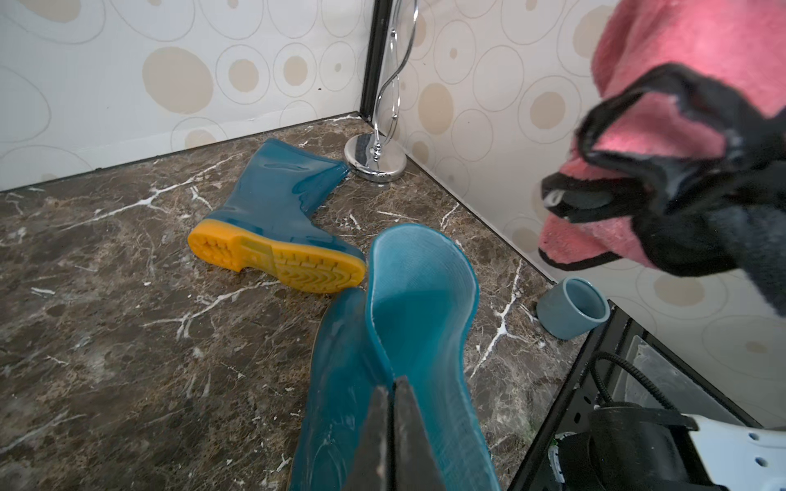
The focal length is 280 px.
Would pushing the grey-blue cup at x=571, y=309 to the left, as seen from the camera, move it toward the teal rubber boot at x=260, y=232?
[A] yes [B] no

A

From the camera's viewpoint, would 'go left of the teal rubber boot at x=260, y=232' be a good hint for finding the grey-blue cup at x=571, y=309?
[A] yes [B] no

B

